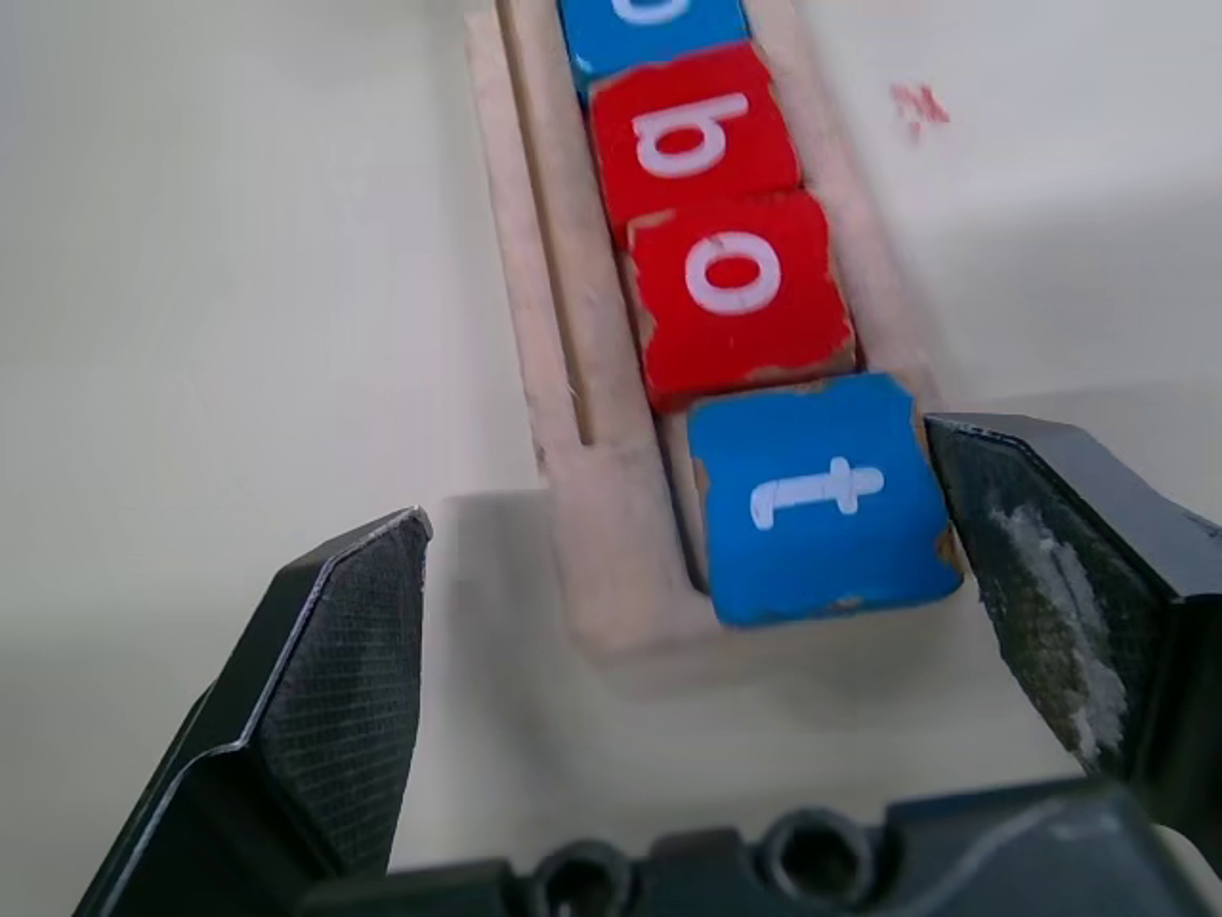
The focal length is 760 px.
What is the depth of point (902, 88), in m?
0.124
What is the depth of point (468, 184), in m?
0.124
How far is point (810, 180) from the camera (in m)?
0.117
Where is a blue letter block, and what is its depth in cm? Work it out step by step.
Location: (825, 511)
Endpoints: (705, 515), (936, 482)
Apparent size = √((936 − 705)² + (515 − 482)²) = 233 px
Physical size ≈ 2.9 cm
Distance from the camera = focal length × physical size / apparent size = 760 × 2.9 / 233 = 9.5 cm
